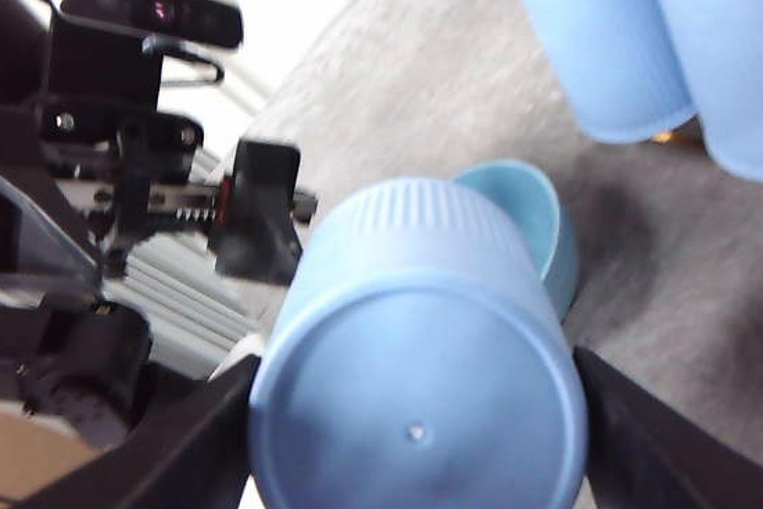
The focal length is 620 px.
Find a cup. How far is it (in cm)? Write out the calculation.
Position in the image: (418, 404)
Opposite edges: (260, 368), (575, 368)
Size in pixels = 575 − 260 = 315 px
Physical size ≈ 5.0 cm
Distance = focal length × physical size ÷ size in pixels = 620 × 5.0 ÷ 315 = 9.8 cm
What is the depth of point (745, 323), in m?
0.272
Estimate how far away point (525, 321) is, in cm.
9.6
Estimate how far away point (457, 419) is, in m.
0.101
